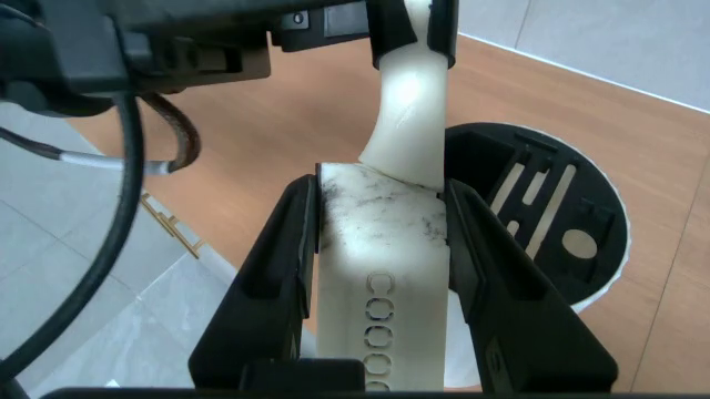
Prompt: Determine whether pixel (637, 186) or pixel (273, 83) is closer to the camera.
Response: I'd say pixel (637, 186).

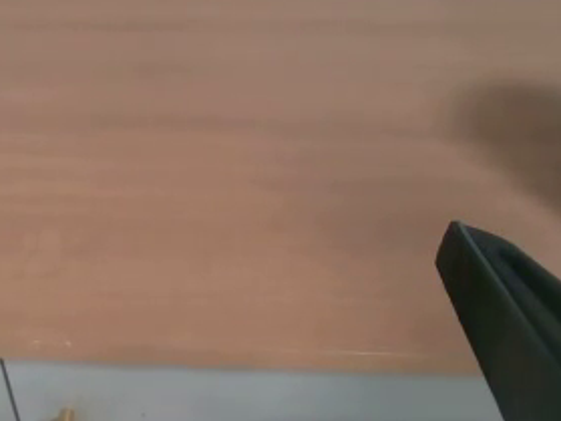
Prompt: Determine whether pixel (99, 113) or pixel (236, 238) is closer to the camera.
Response: I'd say pixel (236, 238).

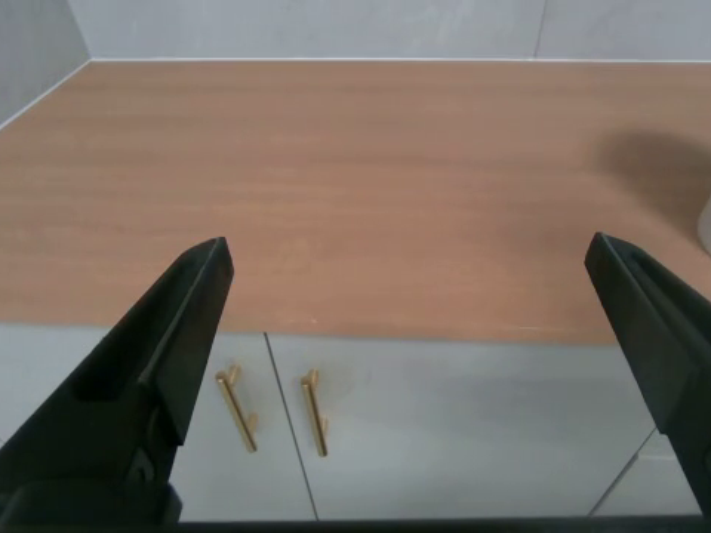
Prompt: Determine whether pixel (468, 141) or pixel (698, 264) is closer to the camera.
Response: I'd say pixel (698, 264).

